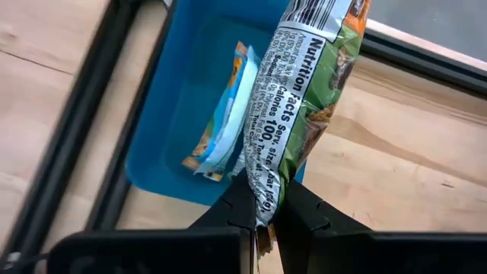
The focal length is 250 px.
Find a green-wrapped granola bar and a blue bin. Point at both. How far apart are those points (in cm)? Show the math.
Green-wrapped granola bar: pixel (309, 99), depth ≈ 7.7 cm
Blue bin: pixel (164, 144), depth ≈ 24.2 cm
Difference in the image plane ≈ 10.1 cm
Depth difference = 24.2 - 7.7 = 16.5 cm
Distance = sqrt(difference in the image plane^2 + depth difference^2) = sqrt(10.1^2 + 16.5^2) = 19.3 cm
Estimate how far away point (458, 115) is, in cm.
27.9
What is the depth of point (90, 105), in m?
0.225
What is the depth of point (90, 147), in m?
0.237
